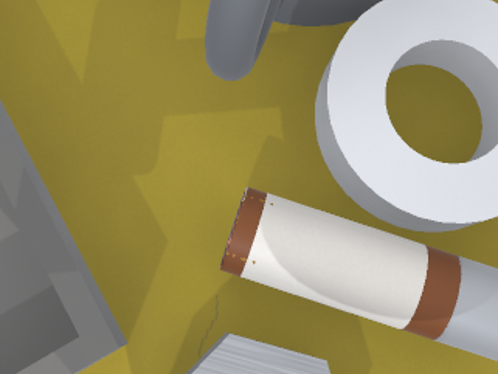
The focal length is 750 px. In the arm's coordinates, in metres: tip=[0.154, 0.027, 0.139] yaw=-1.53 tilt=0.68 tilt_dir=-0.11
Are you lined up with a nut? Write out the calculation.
Nut: pixel (252, 359)
Spot straight below the gripper: (256, 339)
Offset right in the picture ~ -0.002 m
Offset up in the picture ~ -0.003 m
Picture right, in the arm's axes = (cos(yaw), sin(yaw)) = (cos(-1.53), sin(-1.53)) = (0.041, -0.999)
Picture up, in the arm's axes = (-sin(yaw), cos(yaw)) = (0.999, 0.041)
Move = offset right * picture right + offset up * picture up = -0.002 * (0.041, -0.999) + (-0.003) * (0.999, 0.041) = (-0.003, 0.002) m
New position = tip + move = (0.154, 0.027) + (-0.003, 0.002) = (0.151, 0.029) m
Distance to move = sqrt((-0.003)**2 + 0.002**2) = 0.004 m
Lined up (within 0.02 m)? 0.004 < 0.02, so yes
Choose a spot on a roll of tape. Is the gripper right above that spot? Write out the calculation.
Roll of tape: pixel (495, 83)
Spot straight below the gripper: (256, 339)
Offset right in the picture ~ 0.060 m
Offset up in the picture ~ 0.065 m
Picture right, in the arm's axes = (cos(yaw), sin(yaw)) = (cos(-1.53), sin(-1.53)) = (0.041, -0.999)
Picture up, in the arm's axes = (-sin(yaw), cos(yaw)) = (0.999, 0.041)
Move = offset right * picture right + offset up * picture up = 0.060 * (0.041, -0.999) + 0.065 * (0.999, 0.041) = (0.067, -0.057) m
New position = tip + move = (0.154, 0.027) + (0.067, -0.057) = (0.221, -0.030) m
Distance to move = sqrt(0.067**2 + (-0.057)**2) = 0.088 m
Lined up (within 0.02 m)? 0.088 >= 0.02, so no
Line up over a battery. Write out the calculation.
Battery: pixel (376, 275)
Spot straight below the gripper: (256, 339)
Offset right in the picture ~ 0.026 m
Offset up in the picture ~ 0.015 m
Picture right, in the arm's axes = (cos(yaw), sin(yaw)) = (cos(-1.53), sin(-1.53)) = (0.041, -0.999)
Picture up, in the arm's axes = (-sin(yaw), cos(yaw)) = (0.999, 0.041)
Move = offset right * picture right + offset up * picture up = 0.026 * (0.041, -0.999) + 0.015 * (0.999, 0.041) = (0.016, -0.025) m
New position = tip + move = (0.154, 0.027) + (0.016, -0.025) = (0.170, 0.002) m
Distance to move = sqrt(0.016**2 + (-0.025)**2) = 0.030 m
Lined up before the move (within 0.02 m)? 0.030 >= 0.02, so no
